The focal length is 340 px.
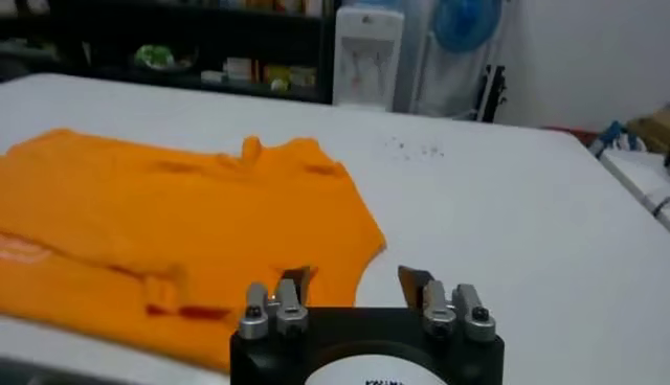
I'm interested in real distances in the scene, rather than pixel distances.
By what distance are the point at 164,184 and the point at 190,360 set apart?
27.5 centimetres

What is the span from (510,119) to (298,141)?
1.740 m

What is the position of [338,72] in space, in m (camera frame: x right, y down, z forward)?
(-0.001, -0.577, 1.630)

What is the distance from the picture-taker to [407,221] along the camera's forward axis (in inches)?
16.81

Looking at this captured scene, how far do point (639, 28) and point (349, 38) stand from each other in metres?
1.377

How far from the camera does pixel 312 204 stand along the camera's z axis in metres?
0.441

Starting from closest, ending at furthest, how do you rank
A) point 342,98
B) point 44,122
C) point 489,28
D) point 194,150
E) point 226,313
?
point 226,313 < point 194,150 < point 44,122 < point 489,28 < point 342,98

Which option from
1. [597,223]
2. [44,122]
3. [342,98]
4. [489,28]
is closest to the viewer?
[597,223]

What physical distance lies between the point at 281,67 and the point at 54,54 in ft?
4.940

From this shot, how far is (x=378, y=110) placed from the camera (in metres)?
1.711

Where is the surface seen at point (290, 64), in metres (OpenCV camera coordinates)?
(-0.284, -0.759, 2.003)

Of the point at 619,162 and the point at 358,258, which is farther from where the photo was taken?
the point at 619,162

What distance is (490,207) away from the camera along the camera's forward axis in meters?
0.460

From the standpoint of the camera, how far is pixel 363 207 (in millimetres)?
438

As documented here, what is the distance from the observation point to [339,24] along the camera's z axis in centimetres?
150.1

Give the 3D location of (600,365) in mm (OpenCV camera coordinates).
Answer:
(213, 140, 277)

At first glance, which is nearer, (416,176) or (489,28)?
(416,176)

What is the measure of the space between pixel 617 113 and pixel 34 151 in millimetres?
2374

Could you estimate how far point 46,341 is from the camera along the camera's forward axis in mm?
273

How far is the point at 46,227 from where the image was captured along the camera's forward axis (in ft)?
1.250

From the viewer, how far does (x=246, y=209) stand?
0.427 metres

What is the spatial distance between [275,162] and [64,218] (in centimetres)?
26.9

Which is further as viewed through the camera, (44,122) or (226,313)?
(44,122)
